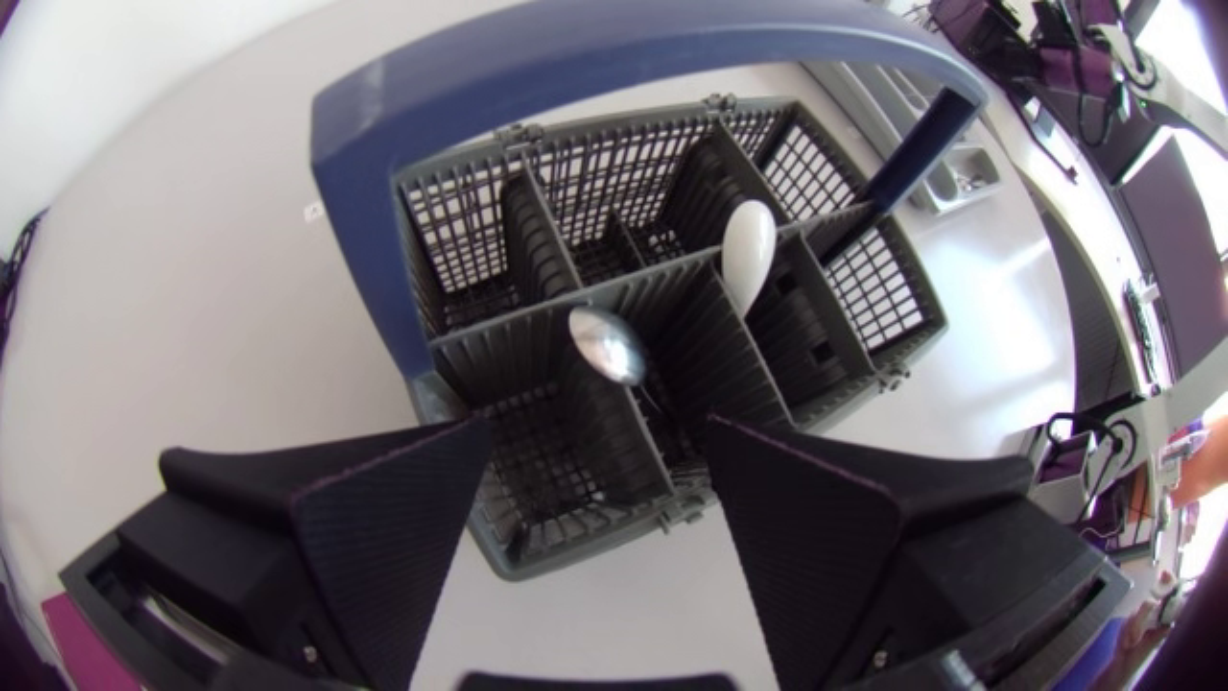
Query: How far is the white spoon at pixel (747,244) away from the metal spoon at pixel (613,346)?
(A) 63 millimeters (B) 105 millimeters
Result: (A) 63 millimeters
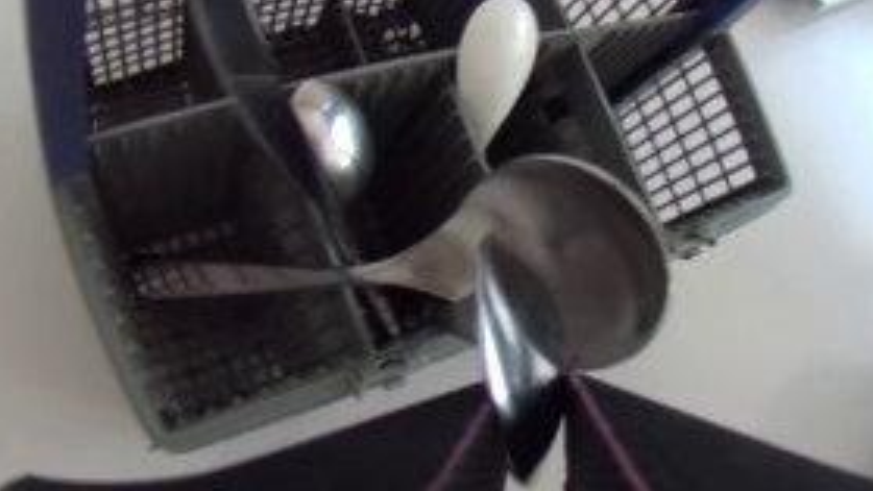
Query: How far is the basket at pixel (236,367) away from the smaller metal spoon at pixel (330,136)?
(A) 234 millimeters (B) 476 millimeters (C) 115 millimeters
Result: (C) 115 millimeters
